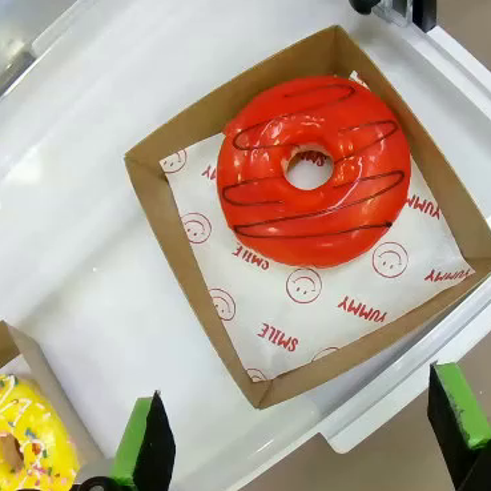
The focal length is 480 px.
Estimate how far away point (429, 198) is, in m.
0.23
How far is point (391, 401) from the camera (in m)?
0.20
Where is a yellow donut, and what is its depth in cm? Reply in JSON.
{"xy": [3, 406], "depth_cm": 22.3}
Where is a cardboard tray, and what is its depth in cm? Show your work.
Location: (329, 51)
Edges: (229, 83), (387, 346)
Span in pixels = √((387 − 229)² + (346 − 83)²) = 307 px
True span ≈ 15.0 cm
Distance = focal length × true span / span in pixels = 480 × 15.0 / 307 = 23.5 cm
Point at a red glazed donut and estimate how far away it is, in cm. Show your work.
Location: (322, 226)
Edges: (217, 171), (410, 171)
Span in pixels = 410 − 217 = 193 px
True span ≈ 8.9 cm
Distance = focal length × true span / span in pixels = 480 × 8.9 / 193 = 22.1 cm
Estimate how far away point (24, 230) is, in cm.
27.1
